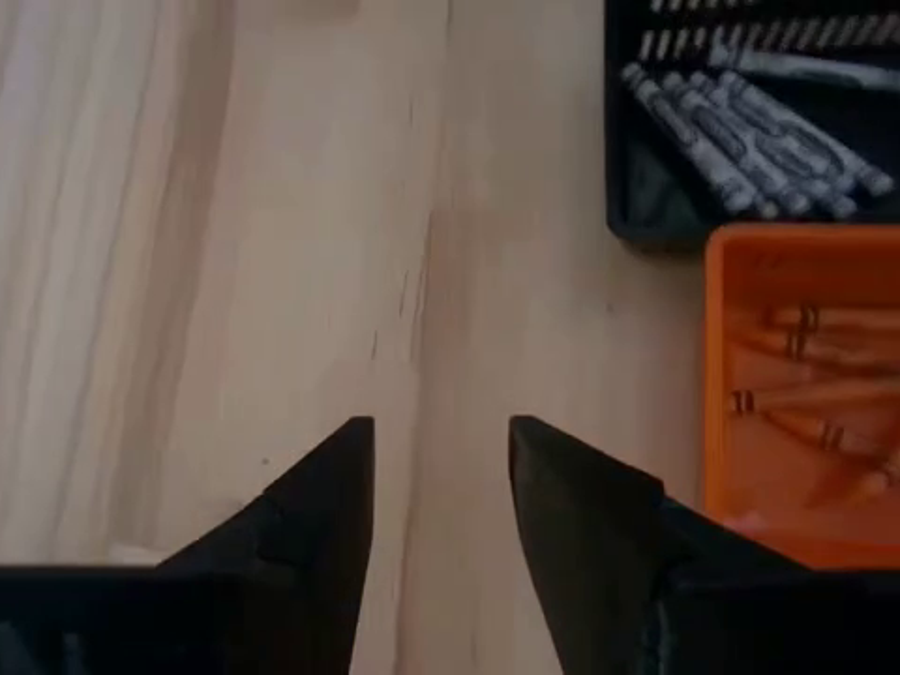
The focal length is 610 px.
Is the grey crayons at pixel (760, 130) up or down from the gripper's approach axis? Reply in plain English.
In the gripper's frame, pointing straight at the grey crayons at pixel (760, 130) requires the gripper to move up.

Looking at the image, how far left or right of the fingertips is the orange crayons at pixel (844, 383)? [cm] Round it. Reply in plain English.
Compared with the fingertips, the orange crayons at pixel (844, 383) sits off to the side by 16 cm right.

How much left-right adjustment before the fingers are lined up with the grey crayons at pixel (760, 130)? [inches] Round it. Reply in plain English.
The side offset from the fingertips to the grey crayons at pixel (760, 130) works out to 5 in right.

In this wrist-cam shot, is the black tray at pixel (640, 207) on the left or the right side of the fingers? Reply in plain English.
The side of the gripper that the black tray at pixel (640, 207) is on is the right.

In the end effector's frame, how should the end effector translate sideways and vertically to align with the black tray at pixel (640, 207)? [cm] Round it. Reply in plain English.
The alignment correction needed for the black tray at pixel (640, 207) in gripper coordinates is 9 cm right and 2 cm up.

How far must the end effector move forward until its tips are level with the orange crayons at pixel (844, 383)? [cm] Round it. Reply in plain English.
In the gripper's forward direction, the gap from the tips to the orange crayons at pixel (844, 383) measures 11 cm.

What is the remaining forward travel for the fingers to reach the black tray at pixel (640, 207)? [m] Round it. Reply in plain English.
The black tray at pixel (640, 207) lies ahead of the gripper tips, along the gripper axis, by 0.17 m.

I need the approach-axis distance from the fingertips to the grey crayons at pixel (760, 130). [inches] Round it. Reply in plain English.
In the gripper's forward direction, the gap from the tips to the grey crayons at pixel (760, 130) measures 7 in.

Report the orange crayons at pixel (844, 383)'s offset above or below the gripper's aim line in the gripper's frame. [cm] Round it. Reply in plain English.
The up/down move of the end effector in its own frame that lines it up with the orange crayons at pixel (844, 383) is 4 cm down.

